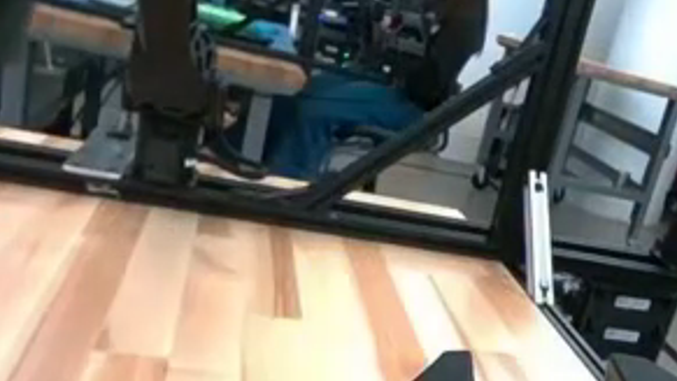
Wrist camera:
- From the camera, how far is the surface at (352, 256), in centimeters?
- The surface at (352, 256) sits about 71.9 cm away.
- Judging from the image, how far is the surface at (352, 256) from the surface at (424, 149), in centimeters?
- Roughly 14.3 cm in a straight line.
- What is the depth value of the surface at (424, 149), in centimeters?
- Around 78.1 cm.
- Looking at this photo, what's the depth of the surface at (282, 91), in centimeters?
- It's roughly 200.8 cm from the lens.
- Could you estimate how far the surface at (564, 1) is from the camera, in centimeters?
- It's roughly 73.1 cm from the lens.
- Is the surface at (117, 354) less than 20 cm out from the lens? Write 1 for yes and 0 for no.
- 0
